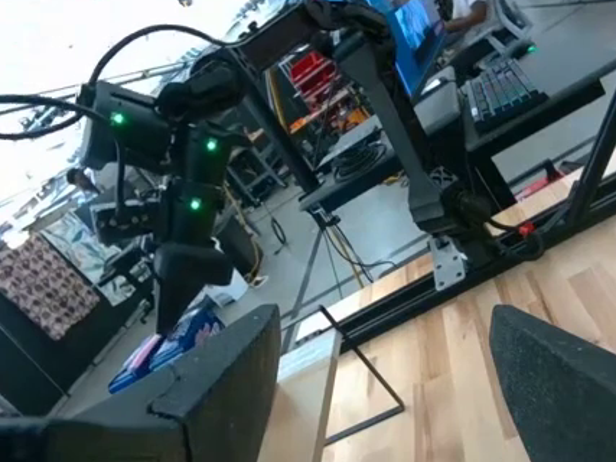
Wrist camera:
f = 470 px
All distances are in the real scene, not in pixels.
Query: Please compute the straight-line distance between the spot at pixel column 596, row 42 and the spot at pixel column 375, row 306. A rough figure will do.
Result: 0.83m
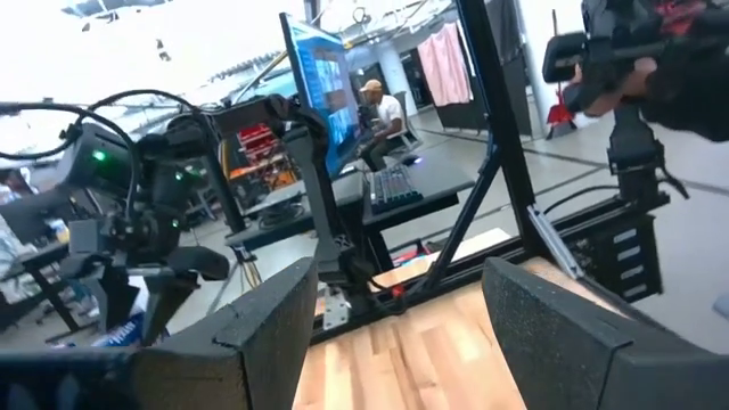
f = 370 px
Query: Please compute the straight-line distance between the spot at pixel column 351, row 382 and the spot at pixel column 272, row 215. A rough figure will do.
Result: 0.68m
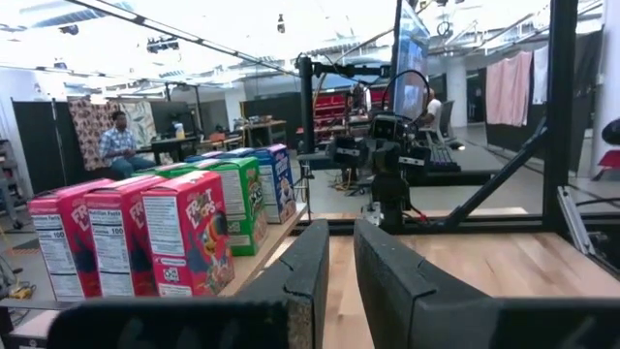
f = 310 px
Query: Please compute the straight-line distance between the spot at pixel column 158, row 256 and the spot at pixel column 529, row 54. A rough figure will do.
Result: 5.85m
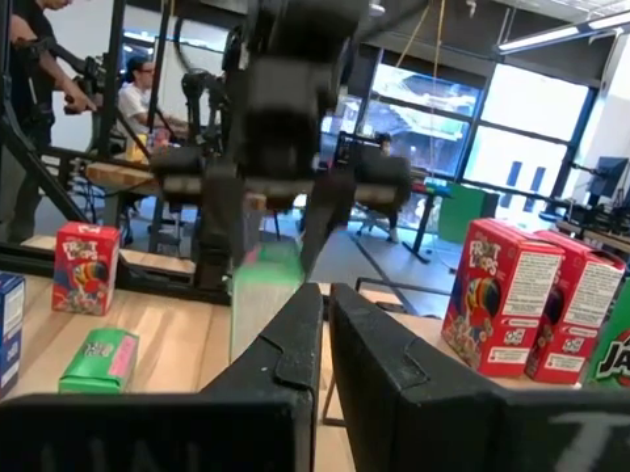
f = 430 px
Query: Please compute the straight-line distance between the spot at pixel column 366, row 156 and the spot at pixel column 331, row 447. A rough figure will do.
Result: 0.32m
